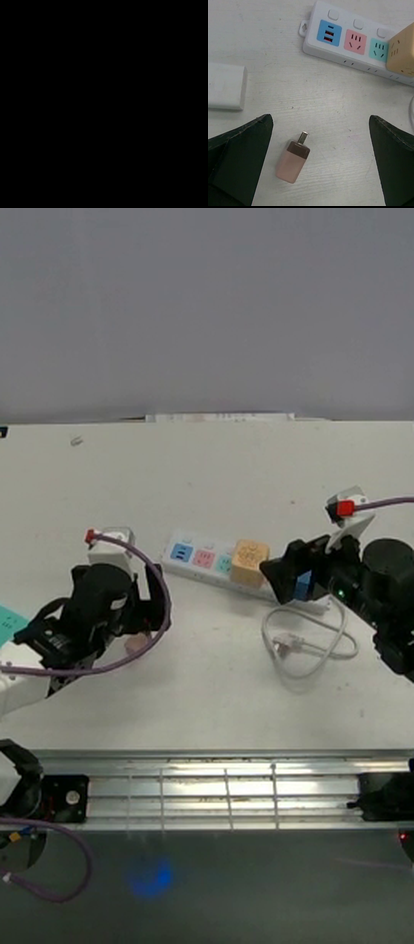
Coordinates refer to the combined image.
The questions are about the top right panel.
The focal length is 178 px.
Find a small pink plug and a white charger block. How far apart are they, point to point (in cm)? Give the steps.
Small pink plug: at (293, 160), depth ≈ 20.7 cm
White charger block: at (217, 85), depth ≈ 20.6 cm
Difference in the image plane ≈ 12.6 cm
Depth difference = 20.7 - 20.6 = 0.1 cm
Straight-line distance = √(difference in the image plane² + depth difference²) = √(12.6² + 0.1²) = 12.6 cm
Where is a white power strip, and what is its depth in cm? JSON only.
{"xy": [343, 52], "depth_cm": 26.1}
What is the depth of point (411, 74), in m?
0.274
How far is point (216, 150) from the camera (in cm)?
7.8
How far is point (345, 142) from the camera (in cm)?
27.2
